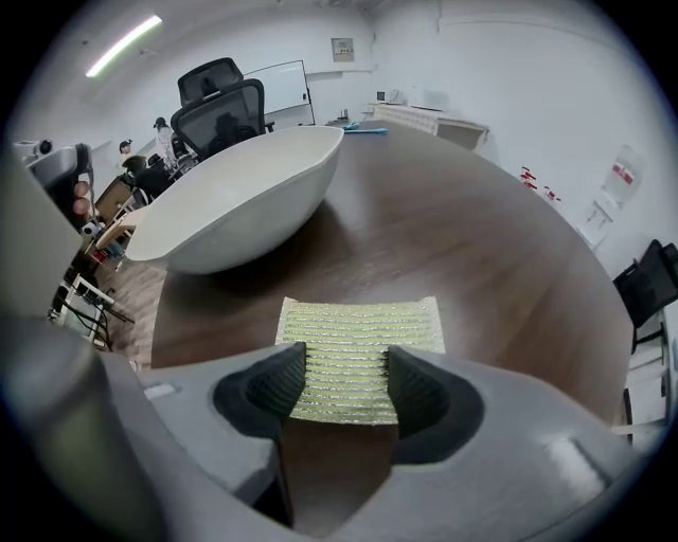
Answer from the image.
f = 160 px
- Which one is less deep in the scene, the surface at 446,222 or the surface at 201,179? Answer in a sentence.
- The closer one is the surface at 446,222.
- Which one is less deep in the scene, the surface at 384,164 or the surface at 287,234? Answer in a sentence.
- The closer one is the surface at 287,234.
- Which one is less deep in the scene, the surface at 227,212 or the surface at 364,241? Answer in a sentence.
- The closer one is the surface at 227,212.
- distance from camera to the surface at 471,158, in cm? Tell me briefly.
- Roughly 32.1 cm from the viewpoint.
